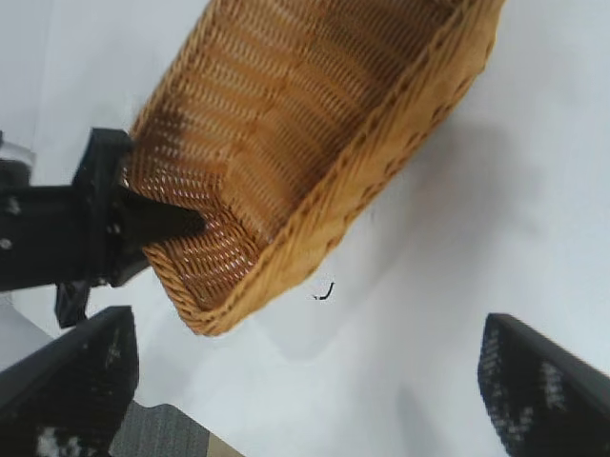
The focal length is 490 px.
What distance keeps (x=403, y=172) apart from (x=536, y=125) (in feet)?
0.30

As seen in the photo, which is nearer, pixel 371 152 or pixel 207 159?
pixel 371 152

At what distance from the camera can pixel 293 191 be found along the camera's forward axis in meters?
0.40

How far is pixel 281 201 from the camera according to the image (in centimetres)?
41.0

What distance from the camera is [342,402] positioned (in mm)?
374

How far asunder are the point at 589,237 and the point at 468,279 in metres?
0.07

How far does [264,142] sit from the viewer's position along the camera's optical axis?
0.42 meters

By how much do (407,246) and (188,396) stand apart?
0.924 ft

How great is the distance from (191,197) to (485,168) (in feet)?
0.77

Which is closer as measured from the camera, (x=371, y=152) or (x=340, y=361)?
(x=371, y=152)

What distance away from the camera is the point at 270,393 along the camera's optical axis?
41.9 centimetres

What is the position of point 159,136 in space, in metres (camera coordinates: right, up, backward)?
(-0.112, 0.064, -0.377)

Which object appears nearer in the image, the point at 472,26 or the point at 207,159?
the point at 472,26

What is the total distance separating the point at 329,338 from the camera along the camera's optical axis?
38.4cm

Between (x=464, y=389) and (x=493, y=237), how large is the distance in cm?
10.2

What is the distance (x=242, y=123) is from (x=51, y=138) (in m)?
0.39

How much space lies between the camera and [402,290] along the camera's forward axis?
347mm

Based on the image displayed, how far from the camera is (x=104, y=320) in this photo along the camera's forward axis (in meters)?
0.11

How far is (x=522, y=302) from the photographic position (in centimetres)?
29.8

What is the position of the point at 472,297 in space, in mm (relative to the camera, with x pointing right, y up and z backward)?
(111, -52, -317)

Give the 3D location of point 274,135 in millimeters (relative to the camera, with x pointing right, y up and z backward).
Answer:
(-26, 73, -418)
